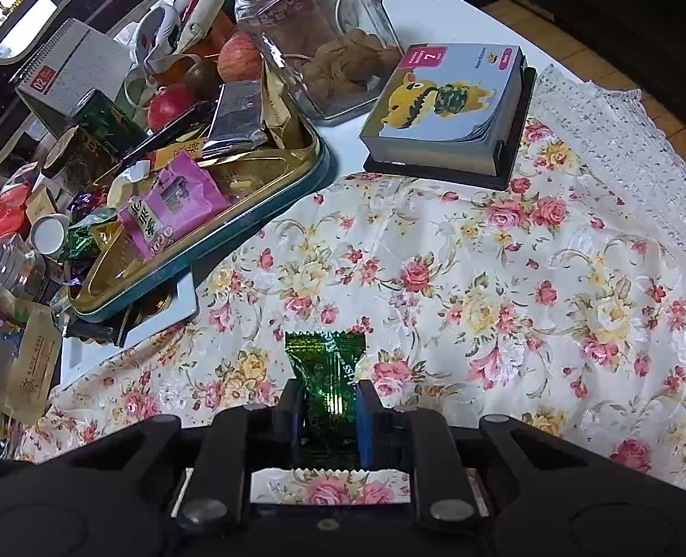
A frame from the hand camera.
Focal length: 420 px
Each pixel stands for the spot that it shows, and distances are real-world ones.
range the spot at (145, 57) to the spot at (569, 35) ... 0.865 metres.
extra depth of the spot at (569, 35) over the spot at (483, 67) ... 0.414 metres.
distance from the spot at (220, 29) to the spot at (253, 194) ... 0.449 metres.
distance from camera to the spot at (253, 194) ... 0.357 metres.
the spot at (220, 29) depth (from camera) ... 0.604 metres.
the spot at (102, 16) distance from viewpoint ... 1.612 metres.
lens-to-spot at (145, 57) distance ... 0.558 metres.
